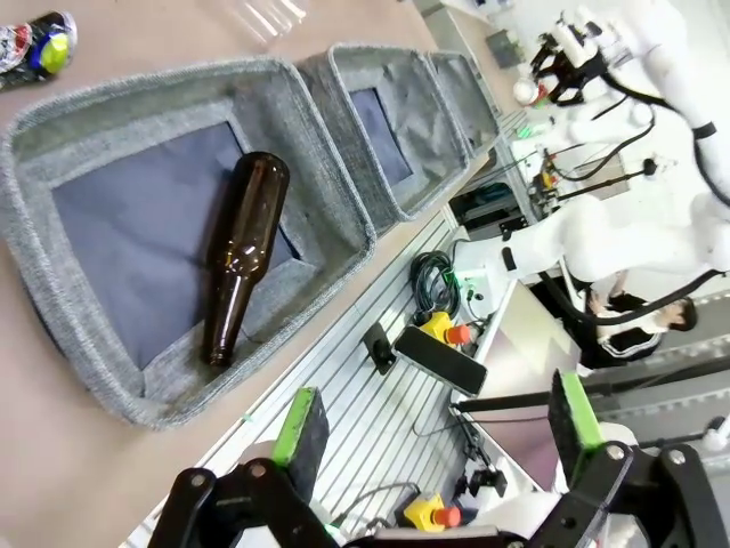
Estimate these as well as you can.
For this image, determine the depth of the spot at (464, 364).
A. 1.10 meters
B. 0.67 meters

B. 0.67 meters

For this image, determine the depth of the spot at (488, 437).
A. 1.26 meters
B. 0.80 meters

B. 0.80 meters

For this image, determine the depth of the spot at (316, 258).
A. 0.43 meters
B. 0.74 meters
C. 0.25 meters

A. 0.43 meters

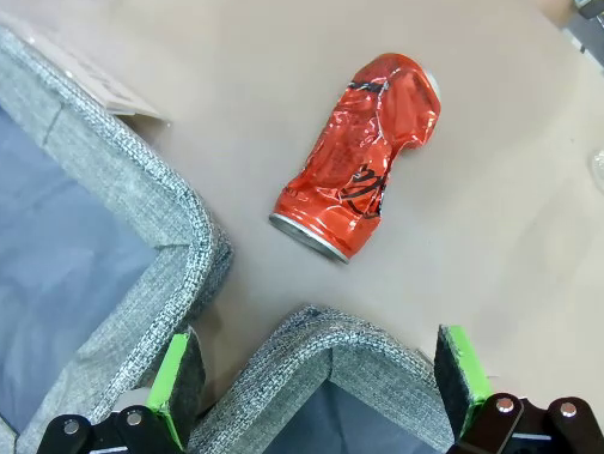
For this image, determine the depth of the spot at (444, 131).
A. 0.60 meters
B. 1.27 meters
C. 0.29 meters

C. 0.29 meters

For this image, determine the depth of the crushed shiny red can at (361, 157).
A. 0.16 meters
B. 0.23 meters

B. 0.23 meters

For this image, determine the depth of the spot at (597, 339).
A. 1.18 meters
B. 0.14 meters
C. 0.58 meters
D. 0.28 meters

D. 0.28 meters

